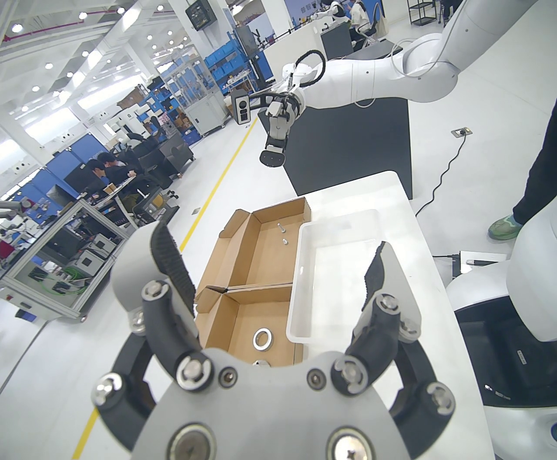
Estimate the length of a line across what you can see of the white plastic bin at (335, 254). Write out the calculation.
Real size: about 29.1 cm
Opposite edges: (326, 340), (343, 215)
Apparent size = sqrt((343 - 326)^2 + (340 - 215)^2) = 126 px
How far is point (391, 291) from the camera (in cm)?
9.1
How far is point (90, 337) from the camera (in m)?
2.071
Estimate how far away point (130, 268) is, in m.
0.084
